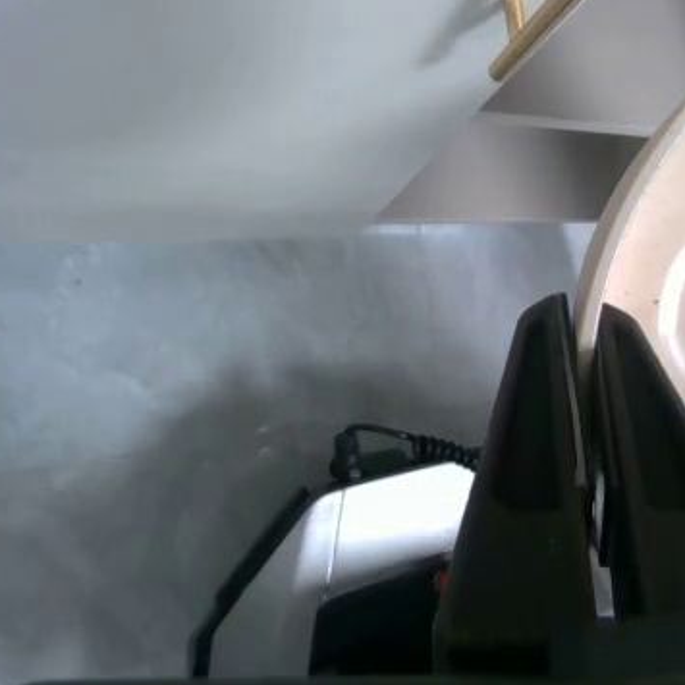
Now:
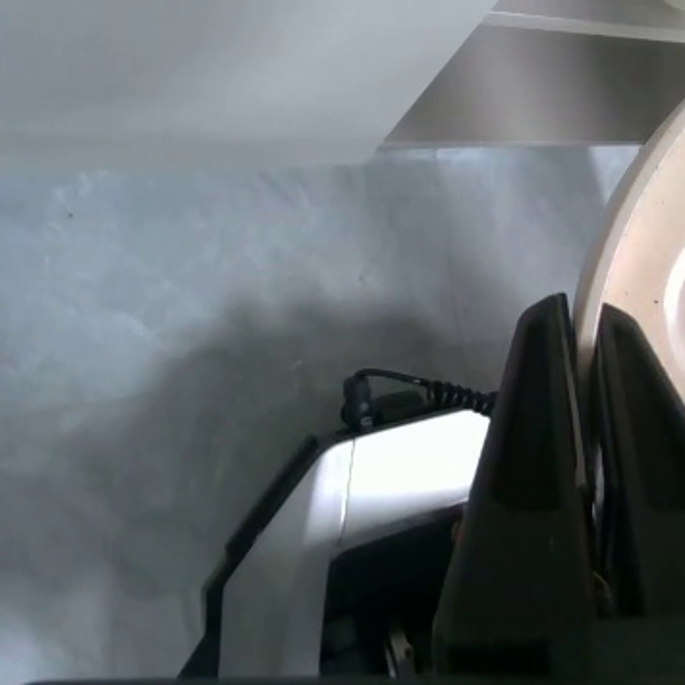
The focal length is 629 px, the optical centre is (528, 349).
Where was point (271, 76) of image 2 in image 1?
[284, 161]
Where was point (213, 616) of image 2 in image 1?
[201, 664]
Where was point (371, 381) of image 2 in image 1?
[360, 435]
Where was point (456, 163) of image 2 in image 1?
[438, 237]
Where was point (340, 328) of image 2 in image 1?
[327, 390]
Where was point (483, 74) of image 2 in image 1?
[465, 159]
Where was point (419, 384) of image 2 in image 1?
[405, 439]
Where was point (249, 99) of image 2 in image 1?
[263, 180]
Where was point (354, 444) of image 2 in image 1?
[343, 494]
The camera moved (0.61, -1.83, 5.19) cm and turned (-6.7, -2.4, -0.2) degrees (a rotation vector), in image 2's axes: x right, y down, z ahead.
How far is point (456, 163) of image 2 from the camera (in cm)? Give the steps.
In image 1: (438, 237)
Lens distortion: small
Corrected for the turn = (438, 237) rotated by (6.7, 2.4, 0.2) degrees = (463, 160)
Parallax in x = 463 - 456 = 7 px, too small to triangulate
Estimated depth ≈ 86.7 cm
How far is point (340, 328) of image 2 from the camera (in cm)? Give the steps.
In image 1: (327, 390)
Lens distortion: small
Corrected for the turn = (327, 390) rotated by (6.7, 2.4, 0.2) degrees = (356, 316)
Parallax in x = 356 - 340 = 16 px
Pixels from centre = 356 - 528 = -172 px
Depth = (focal length * move right - pixels from centre * move ahead) / parallax = (629 * 0.61 - (-172) * 5.19) / 16 = (383.69 - (-892.68)) / 16 = 1276.37 / 16 = 79.8 cm
